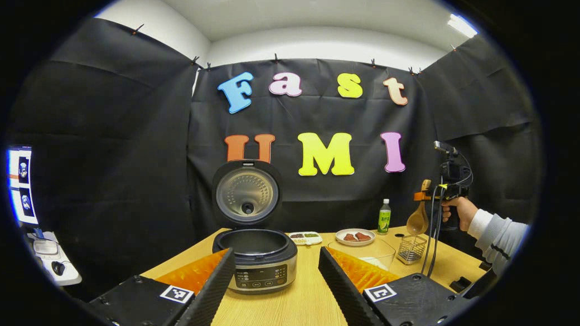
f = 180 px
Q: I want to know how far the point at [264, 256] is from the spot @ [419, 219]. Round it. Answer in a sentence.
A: Going straight from the point at [264, 256] to the spot @ [419, 219] covers 48 cm.
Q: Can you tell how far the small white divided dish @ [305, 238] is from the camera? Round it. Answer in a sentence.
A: Seen from the camera, the small white divided dish @ [305, 238] lies at a depth of 76 cm.
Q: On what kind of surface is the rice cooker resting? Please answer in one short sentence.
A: The rice cooker is resting on a light wooden table.
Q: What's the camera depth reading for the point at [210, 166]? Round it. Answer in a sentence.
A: Seen from the camera, the point at [210, 166] lies at a depth of 103 cm.
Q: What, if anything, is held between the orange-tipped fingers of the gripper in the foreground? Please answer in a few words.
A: Nothing at all
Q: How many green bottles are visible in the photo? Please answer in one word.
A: One
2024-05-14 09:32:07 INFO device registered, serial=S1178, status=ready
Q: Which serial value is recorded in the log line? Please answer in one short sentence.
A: The recorded serial value is S1178.
